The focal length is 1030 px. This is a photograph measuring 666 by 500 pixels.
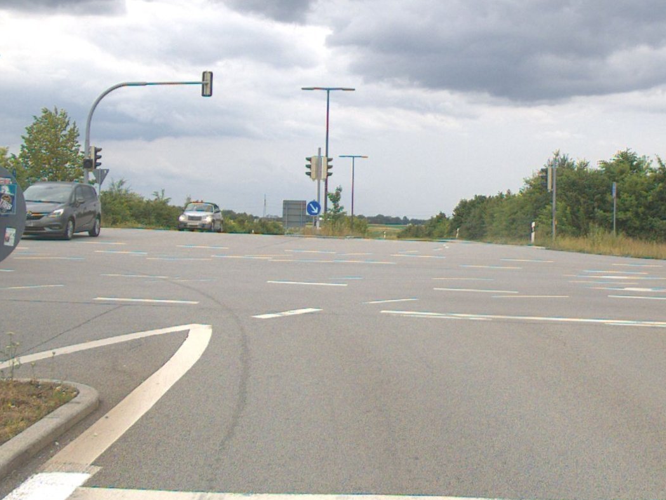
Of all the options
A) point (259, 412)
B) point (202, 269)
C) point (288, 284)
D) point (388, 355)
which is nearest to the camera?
point (259, 412)

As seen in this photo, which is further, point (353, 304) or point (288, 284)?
point (288, 284)

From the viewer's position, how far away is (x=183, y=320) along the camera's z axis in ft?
41.4

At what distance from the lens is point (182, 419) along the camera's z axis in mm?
7245

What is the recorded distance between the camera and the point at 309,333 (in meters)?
11.6

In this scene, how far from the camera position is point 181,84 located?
44151 mm

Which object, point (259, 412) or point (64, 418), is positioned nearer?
point (64, 418)

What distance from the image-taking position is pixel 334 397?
818 centimetres

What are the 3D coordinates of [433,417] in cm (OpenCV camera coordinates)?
(74, 117, 754)

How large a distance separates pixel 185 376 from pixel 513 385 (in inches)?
111

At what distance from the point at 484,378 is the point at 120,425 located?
3.49 metres

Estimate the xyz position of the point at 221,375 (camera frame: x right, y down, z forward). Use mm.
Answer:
(-959, 1035, 8998)

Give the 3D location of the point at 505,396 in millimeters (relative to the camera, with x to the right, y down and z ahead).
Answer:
(1399, 1134, 8287)

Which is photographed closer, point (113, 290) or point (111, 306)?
point (111, 306)

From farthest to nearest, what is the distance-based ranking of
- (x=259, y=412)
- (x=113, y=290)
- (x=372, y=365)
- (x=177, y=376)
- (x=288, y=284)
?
(x=288, y=284) → (x=113, y=290) → (x=372, y=365) → (x=177, y=376) → (x=259, y=412)

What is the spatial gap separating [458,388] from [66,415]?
3317mm

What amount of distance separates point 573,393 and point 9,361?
4935mm

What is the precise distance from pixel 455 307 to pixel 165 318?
4.44 m

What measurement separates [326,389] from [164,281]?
955 cm

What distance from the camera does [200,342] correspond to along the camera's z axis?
1066cm

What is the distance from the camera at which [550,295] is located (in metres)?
17.1

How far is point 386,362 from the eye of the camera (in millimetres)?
9837

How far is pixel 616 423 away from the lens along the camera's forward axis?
24.1ft
